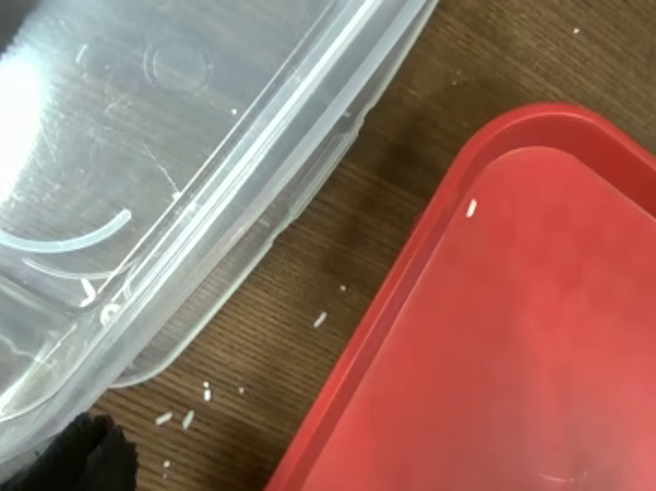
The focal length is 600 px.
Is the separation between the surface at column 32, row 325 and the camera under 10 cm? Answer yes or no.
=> no
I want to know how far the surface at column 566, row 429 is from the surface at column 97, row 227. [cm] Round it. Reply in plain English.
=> Estimated: 19 cm.
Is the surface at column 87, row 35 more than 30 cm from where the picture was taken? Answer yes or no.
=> no
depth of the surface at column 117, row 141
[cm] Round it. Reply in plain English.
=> 20 cm from the camera.
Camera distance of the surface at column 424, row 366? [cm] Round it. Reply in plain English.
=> I'd estimate 22 cm.
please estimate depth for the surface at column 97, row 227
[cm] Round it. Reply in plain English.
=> I'd say 20 cm.
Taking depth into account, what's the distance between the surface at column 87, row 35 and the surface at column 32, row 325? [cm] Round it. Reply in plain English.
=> roughly 9 cm
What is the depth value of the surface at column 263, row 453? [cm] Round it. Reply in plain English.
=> It's about 21 cm away.
